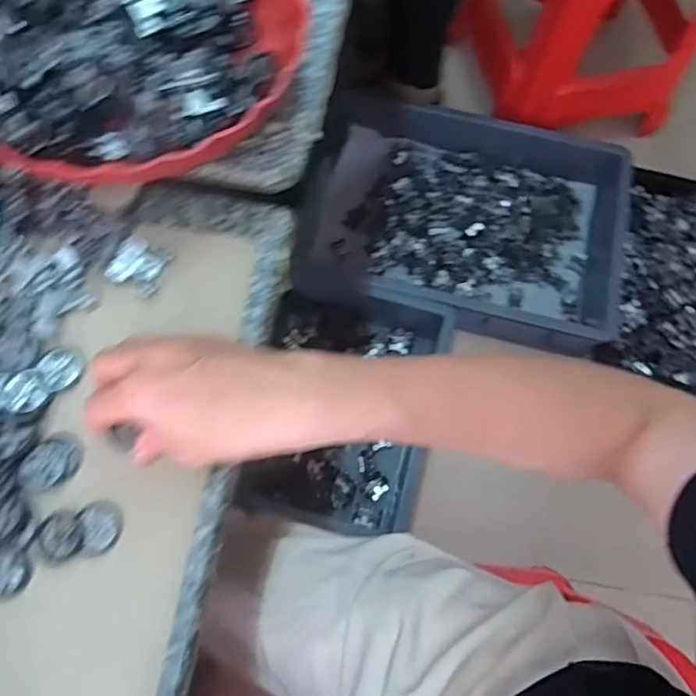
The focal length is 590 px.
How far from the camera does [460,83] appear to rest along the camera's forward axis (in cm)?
130.3

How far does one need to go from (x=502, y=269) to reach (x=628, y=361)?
284 mm

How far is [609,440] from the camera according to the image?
0.322m

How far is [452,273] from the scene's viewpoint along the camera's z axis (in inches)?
45.35

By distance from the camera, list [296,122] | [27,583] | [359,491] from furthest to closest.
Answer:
[359,491], [296,122], [27,583]

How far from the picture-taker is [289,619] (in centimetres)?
49.7

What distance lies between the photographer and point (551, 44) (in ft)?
3.566

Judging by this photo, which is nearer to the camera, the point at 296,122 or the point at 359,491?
the point at 296,122

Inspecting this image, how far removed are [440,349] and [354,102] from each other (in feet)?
1.799

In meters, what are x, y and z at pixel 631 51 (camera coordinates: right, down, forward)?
(0.672, -0.701, 1.409)

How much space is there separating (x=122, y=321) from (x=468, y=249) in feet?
2.826

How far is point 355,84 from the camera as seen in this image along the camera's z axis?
120.1 centimetres

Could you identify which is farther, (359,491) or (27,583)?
(359,491)

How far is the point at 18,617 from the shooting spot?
0.327 metres

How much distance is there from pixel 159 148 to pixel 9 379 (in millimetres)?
169

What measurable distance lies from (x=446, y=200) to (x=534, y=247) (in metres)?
0.196

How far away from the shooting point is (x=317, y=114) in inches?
16.72

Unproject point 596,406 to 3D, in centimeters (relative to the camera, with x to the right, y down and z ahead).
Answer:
(13.4, 3.1, 32.2)

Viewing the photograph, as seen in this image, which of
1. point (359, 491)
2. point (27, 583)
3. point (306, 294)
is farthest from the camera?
point (306, 294)

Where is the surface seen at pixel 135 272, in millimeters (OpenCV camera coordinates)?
(-139, -49, 388)

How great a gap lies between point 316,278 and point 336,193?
196mm

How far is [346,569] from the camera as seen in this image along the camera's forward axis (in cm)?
52.0

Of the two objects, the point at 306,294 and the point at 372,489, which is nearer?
the point at 372,489
